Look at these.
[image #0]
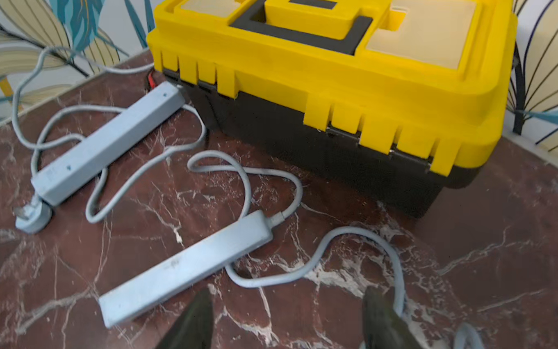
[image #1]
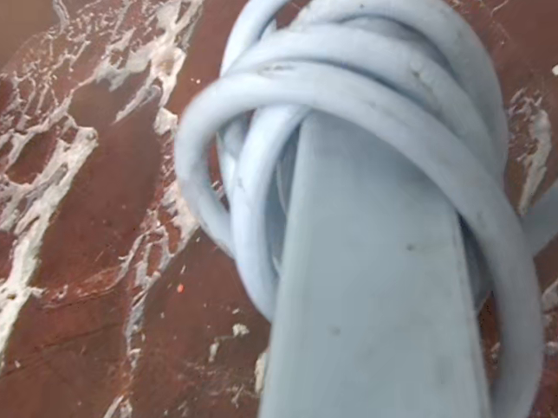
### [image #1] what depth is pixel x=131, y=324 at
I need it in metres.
Around 0.209 m.

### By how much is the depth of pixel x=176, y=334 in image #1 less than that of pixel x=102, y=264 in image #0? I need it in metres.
0.152 m.

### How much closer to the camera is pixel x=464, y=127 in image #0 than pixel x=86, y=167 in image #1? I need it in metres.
0.062 m.

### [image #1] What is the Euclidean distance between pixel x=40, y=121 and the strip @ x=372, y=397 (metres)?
Around 0.238 m.

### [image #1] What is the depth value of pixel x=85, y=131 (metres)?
Around 0.256 m.

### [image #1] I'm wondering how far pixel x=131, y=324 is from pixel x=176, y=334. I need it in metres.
Around 0.019 m.

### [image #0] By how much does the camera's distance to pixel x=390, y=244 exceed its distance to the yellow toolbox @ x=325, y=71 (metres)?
Around 0.096 m.

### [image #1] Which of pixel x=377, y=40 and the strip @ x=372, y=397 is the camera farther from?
Pixel x=377, y=40.

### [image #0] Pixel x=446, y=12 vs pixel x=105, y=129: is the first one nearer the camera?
Yes.

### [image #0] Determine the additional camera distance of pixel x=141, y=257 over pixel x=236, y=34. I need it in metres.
Around 0.103 m.

